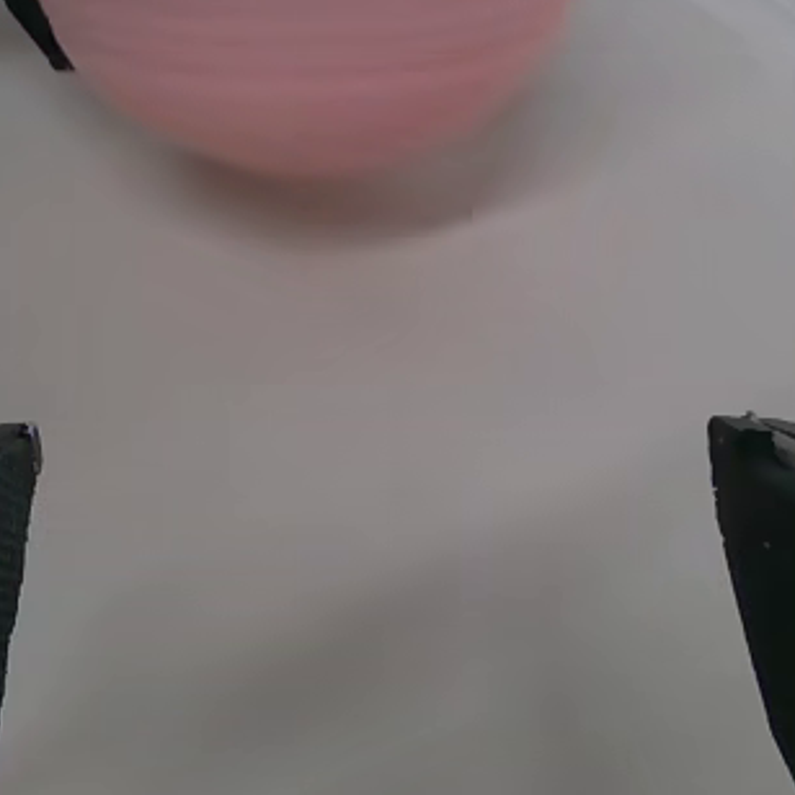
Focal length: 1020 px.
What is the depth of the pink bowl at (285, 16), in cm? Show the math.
Real span ≈ 11.9 cm
Opposite edges: (50, 16), (563, 16)
Apparent span = 563 - 50 = 513 px
Distance from the camera = focal length × real span / apparent span = 1020 × 11.9 / 513 = 23.7 cm
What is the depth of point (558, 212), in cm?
29.1
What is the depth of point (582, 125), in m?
0.319
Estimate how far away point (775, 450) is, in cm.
8.8
